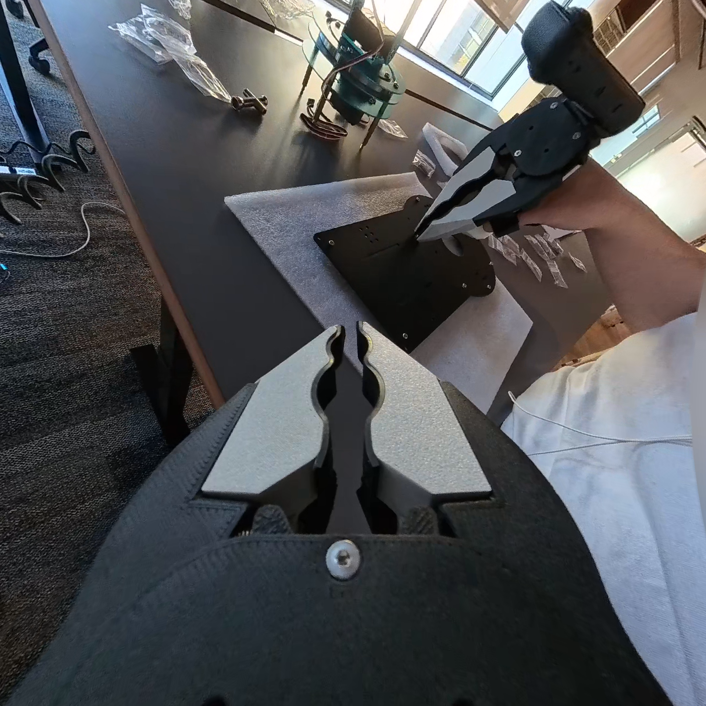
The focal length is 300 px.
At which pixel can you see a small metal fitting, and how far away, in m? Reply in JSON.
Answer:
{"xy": [250, 102], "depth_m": 0.298}

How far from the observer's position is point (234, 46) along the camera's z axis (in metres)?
0.339

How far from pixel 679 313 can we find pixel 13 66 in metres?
1.989

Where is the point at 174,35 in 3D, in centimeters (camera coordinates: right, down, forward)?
(-17.0, -30.2, 28.1)

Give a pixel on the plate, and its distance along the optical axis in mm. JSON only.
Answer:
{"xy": [405, 275], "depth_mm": 299}

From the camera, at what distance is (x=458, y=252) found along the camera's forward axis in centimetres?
39.2

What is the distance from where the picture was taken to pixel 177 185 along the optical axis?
0.217 metres

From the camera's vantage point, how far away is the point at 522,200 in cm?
26.4

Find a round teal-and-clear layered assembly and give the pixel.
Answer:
(355,68)

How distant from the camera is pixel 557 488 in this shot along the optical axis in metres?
0.224

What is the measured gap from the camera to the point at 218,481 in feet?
0.219

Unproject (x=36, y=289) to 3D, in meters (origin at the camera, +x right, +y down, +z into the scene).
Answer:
(-1.093, -0.219, 1.022)

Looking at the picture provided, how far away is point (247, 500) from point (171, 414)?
104.6 cm

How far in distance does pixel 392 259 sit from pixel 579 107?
186 mm

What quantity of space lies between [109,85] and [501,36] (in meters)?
6.517

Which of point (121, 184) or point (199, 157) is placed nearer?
point (121, 184)

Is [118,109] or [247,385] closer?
[247,385]

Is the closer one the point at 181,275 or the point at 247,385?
the point at 247,385

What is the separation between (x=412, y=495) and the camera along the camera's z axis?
0.065 metres

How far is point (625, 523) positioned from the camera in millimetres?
185

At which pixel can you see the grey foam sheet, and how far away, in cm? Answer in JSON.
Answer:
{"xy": [305, 229], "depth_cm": 26.4}
